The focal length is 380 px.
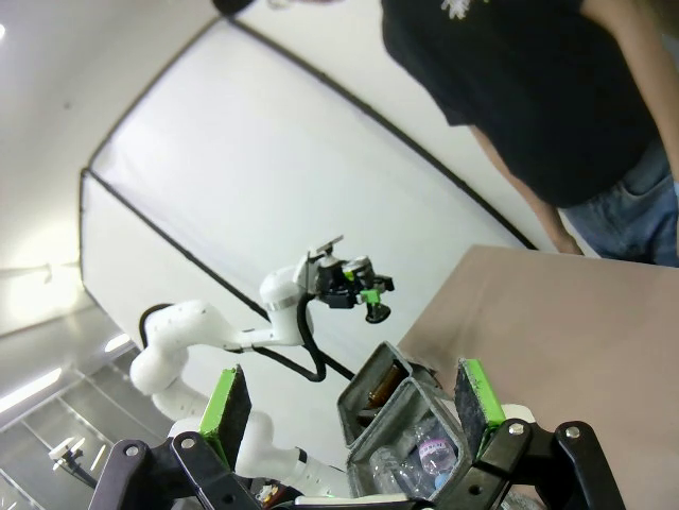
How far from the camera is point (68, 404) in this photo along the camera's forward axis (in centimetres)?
275.7

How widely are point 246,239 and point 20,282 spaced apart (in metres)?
1.606

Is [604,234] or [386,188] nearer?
[604,234]

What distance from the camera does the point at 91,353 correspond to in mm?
3260

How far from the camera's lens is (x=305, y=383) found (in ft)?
5.089

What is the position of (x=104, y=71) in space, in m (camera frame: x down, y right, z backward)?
(-0.917, -1.132, -1.443)

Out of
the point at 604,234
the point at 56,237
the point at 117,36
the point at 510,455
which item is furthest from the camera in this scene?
the point at 56,237

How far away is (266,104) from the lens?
1465 mm

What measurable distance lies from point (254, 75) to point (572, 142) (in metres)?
1.344

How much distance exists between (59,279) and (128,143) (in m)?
1.424

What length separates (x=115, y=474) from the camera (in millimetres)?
77

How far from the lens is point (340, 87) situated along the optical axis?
4.923ft

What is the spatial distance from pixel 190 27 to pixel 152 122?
781 mm

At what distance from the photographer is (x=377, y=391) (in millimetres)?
945

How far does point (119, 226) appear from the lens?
147.5cm

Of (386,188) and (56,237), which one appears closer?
(386,188)

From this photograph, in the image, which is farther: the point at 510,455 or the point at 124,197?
the point at 124,197

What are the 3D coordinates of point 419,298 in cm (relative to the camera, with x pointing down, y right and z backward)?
(14.4, 32.3, -153.7)

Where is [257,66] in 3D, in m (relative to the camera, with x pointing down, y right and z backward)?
(-0.830, -0.351, -1.461)

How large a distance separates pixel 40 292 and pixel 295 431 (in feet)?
6.303

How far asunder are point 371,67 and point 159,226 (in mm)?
1085

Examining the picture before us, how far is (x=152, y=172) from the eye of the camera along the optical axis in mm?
1422

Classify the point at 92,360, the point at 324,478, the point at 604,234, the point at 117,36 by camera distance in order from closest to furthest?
the point at 604,234 < the point at 324,478 < the point at 117,36 < the point at 92,360
